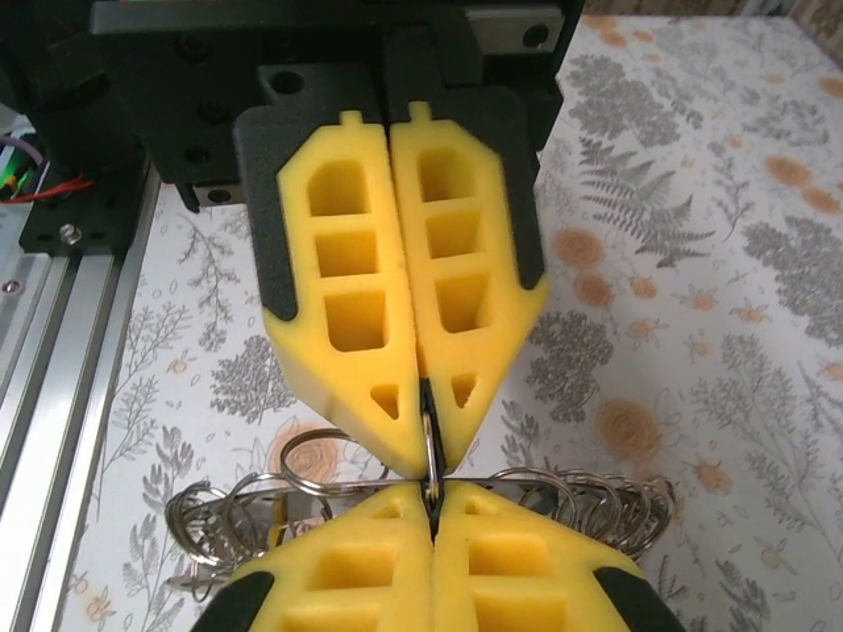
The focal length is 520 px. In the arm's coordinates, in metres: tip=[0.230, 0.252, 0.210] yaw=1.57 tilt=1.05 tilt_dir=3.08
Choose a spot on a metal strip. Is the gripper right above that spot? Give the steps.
Metal strip: pixel (77, 494)
Spot straight below the gripper: (390, 612)
Gap right in the picture ≈ -0.170 m
Gap up in the picture ≈ 0.055 m
Picture right, in the arm's axes = (cos(yaw), sin(yaw)) = (cos(1.57), sin(1.57)) = (0.001, 1.000)
Picture up, in the arm's axes = (-sin(yaw), cos(yaw)) = (-1.000, 0.001)
Move = gap right × picture right + gap up × picture up = -0.170 × (0.001, 1.000) + 0.055 × (-1.000, 0.001) = (-0.055, -0.170) m
Target = tip + move = (0.230, 0.252) + (-0.055, -0.170) = (0.175, 0.082) m
Length of the move = √((-0.055)² + (-0.170)²) = 0.179 m
Lined up (within 0.02 m)? 0.179 ≥ 0.02, so no
